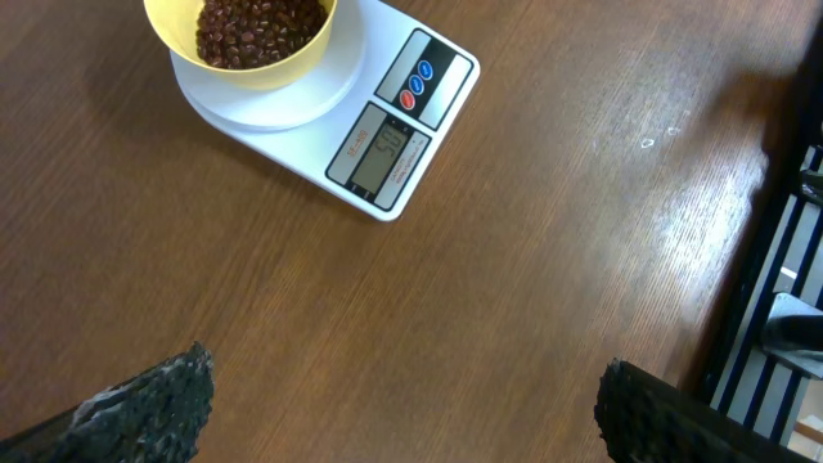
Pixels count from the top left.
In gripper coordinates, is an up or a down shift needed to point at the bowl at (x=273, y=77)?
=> up
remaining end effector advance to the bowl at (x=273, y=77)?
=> 21.3 centimetres
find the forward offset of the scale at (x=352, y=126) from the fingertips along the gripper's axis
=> 24.3 centimetres
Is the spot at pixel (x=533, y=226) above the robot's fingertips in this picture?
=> yes
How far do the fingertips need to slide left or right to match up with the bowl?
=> left: 8.9 centimetres
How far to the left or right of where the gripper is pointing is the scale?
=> left: 4.4 centimetres
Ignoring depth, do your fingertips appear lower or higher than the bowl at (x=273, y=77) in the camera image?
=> lower
